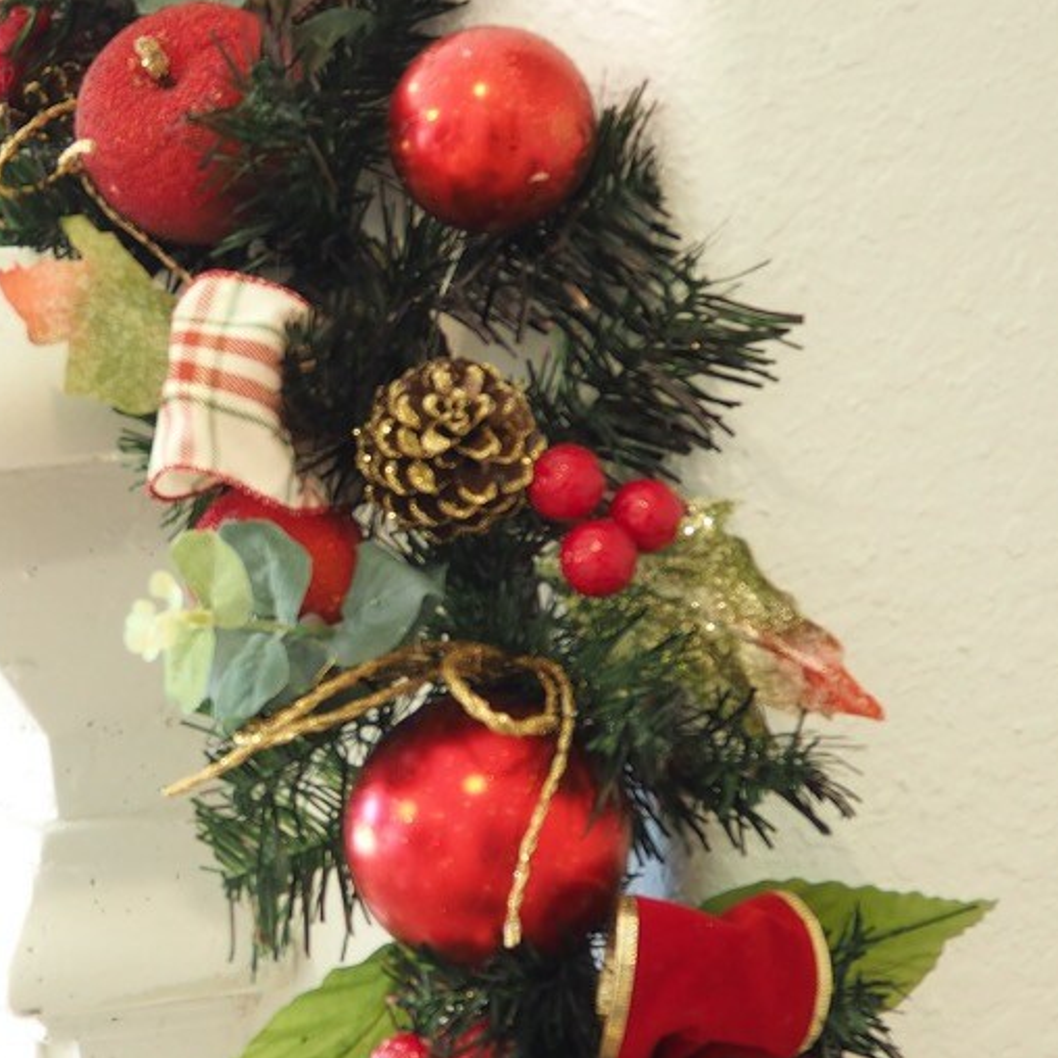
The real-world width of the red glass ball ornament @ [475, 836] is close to 8.1 cm.
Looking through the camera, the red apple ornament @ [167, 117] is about 107.1 cm away.
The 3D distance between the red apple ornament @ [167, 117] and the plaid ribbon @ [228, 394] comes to 8.8 cm.
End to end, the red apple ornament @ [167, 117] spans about 6.9 cm.
